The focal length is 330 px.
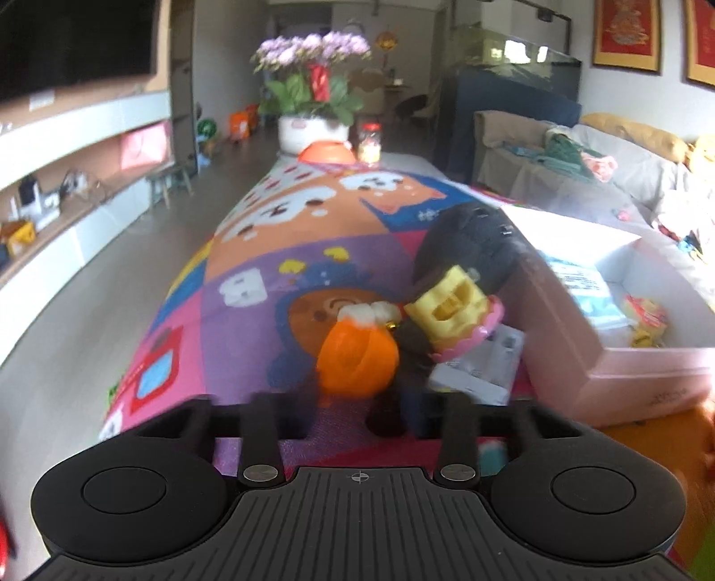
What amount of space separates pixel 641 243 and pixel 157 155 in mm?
2459

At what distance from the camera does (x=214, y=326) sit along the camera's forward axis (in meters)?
0.218

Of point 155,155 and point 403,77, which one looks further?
point 403,77

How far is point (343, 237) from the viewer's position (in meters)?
0.323

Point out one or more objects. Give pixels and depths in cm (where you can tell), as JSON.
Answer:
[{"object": "orange toy", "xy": [357, 357], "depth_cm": 16.9}, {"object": "white box", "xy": [576, 223]}]

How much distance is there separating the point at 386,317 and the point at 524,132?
79.33 inches

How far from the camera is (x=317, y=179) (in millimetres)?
463

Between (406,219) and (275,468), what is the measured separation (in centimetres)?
34.0

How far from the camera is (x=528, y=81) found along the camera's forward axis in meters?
1.773

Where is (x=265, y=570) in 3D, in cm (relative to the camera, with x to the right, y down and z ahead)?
(-1.3, 4.0, 3.5)

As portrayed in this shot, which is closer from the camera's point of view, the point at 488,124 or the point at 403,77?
the point at 488,124

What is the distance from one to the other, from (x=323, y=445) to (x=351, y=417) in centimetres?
2.3

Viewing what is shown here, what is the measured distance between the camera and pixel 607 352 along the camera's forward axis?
0.129 meters

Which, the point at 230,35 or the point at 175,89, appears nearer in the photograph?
the point at 175,89

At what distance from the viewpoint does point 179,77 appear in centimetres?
189.0

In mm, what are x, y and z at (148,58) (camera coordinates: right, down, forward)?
(-1378, -1552, 1453)

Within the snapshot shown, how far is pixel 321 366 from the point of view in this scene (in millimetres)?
172

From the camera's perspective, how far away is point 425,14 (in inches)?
146.70
